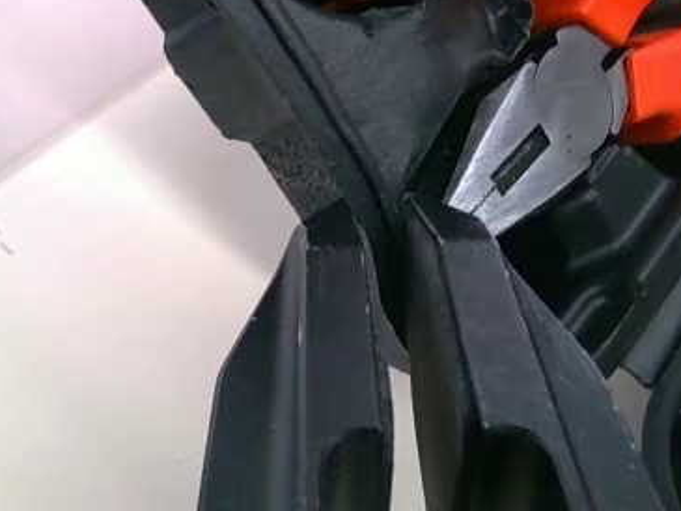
The surface at (55, 368) and the surface at (284, 56): which of them is farther from the lens? the surface at (55, 368)
Distance of the surface at (308, 120) from the lens? Round it. 9 cm
camera distance: the surface at (2, 250) less than the surface at (387, 482)? no
Which is at less depth: the surface at (463, 368) or the surface at (381, 138)? the surface at (463, 368)
